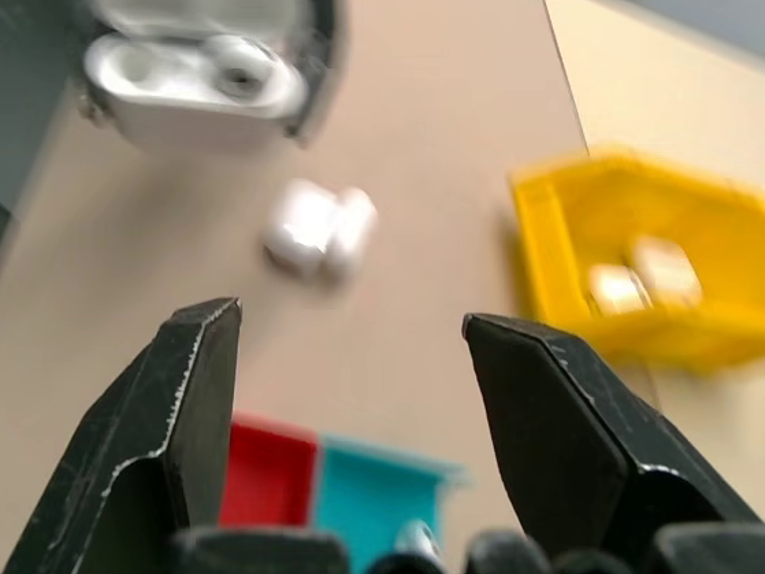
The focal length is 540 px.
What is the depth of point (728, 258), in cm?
35.8
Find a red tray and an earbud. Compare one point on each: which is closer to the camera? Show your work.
Red tray: pixel (270, 469), depth ≈ 23.3 cm
Earbud: pixel (242, 65), depth ≈ 13.6 cm
Comparison: 13.6 < 23.3
Answer: earbud
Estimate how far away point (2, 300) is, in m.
0.24
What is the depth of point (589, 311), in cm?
30.3
